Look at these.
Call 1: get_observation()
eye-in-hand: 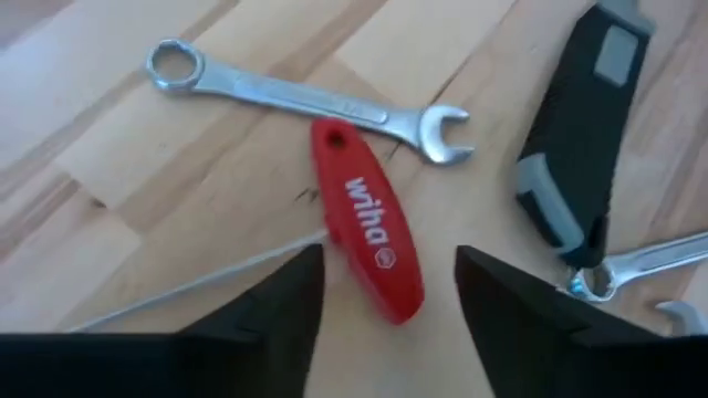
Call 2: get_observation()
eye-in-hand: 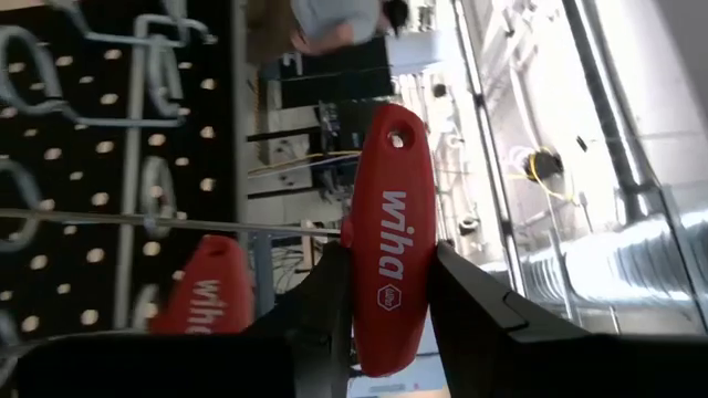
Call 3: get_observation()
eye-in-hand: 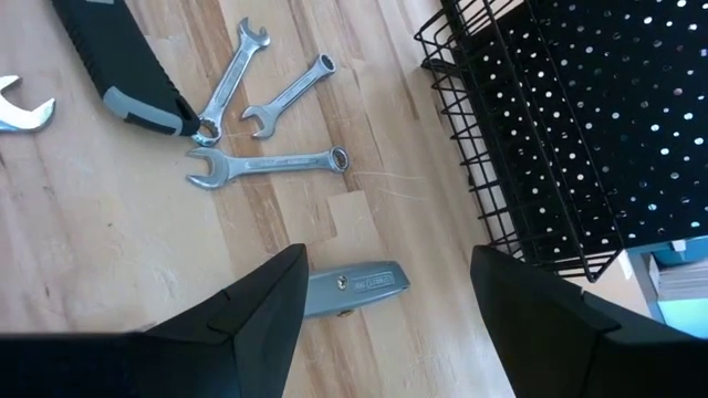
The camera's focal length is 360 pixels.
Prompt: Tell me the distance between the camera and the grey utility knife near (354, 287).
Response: The estimated depth of the grey utility knife near (354, 287) from the camera is 244 millimetres.

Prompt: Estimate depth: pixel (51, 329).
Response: Looking through the camera, pixel (51, 329) is about 147 millimetres away.

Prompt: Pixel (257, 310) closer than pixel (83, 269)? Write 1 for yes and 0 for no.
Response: 1

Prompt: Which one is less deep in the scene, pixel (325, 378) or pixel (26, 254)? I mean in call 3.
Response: Comparing pixel (325, 378) with pixel (26, 254), the nearer to the camera is pixel (26, 254).

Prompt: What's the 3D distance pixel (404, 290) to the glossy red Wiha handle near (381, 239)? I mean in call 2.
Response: Going straight from pixel (404, 290) to the glossy red Wiha handle near (381, 239) covers 15 millimetres.

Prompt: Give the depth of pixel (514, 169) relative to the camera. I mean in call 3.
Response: Seen from the camera, pixel (514, 169) lies at a depth of 446 millimetres.

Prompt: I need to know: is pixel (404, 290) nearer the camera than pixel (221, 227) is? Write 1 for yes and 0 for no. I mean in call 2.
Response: 1

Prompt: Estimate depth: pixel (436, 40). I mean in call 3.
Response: The camera depth at pixel (436, 40) is 483 millimetres.

